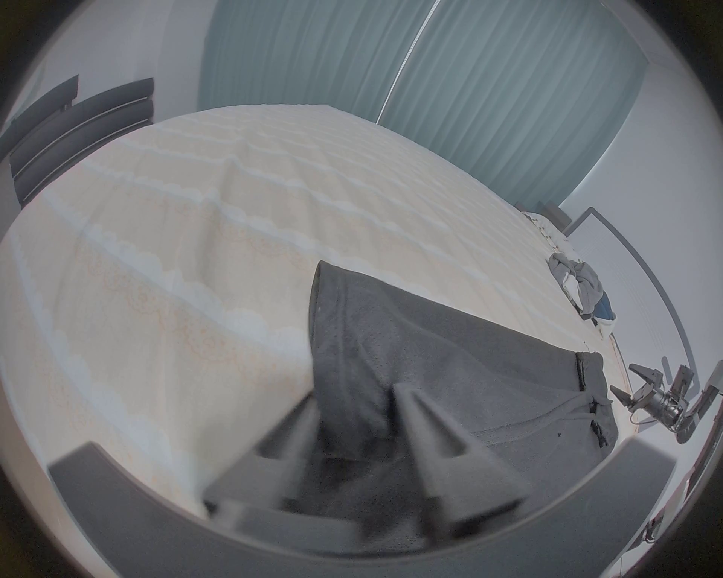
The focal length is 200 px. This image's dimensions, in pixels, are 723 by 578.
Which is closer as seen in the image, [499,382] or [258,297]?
[258,297]

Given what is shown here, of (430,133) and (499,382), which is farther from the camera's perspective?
(430,133)

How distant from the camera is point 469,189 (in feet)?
1.99

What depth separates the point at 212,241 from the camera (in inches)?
4.36

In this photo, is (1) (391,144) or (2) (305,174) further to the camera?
(1) (391,144)

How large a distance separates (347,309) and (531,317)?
0.28 metres

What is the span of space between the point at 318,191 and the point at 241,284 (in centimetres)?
14.1

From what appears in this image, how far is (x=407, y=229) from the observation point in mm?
219

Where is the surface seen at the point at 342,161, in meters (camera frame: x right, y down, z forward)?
(-0.030, -0.207, 0.281)

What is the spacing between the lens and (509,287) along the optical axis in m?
0.25

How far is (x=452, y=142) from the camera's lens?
3.673 feet

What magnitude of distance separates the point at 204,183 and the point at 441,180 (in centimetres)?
53.7

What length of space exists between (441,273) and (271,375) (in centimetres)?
17.5

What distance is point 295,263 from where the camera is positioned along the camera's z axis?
129mm

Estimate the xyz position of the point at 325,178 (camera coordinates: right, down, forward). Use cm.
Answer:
(-4.4, -13.6, 22.0)

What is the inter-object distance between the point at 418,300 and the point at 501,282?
7.06 inches

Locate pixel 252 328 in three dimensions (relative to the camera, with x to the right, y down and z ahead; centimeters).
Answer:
(-5.6, 2.0, 9.2)

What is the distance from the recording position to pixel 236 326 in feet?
0.29

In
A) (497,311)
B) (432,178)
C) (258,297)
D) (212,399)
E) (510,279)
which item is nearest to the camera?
(212,399)

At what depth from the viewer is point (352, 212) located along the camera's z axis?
0.639 feet

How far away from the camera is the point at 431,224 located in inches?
10.02

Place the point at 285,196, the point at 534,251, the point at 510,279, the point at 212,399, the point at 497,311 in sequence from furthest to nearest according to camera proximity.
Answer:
the point at 534,251 > the point at 510,279 > the point at 497,311 > the point at 285,196 > the point at 212,399

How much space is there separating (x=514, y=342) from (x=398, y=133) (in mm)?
1525
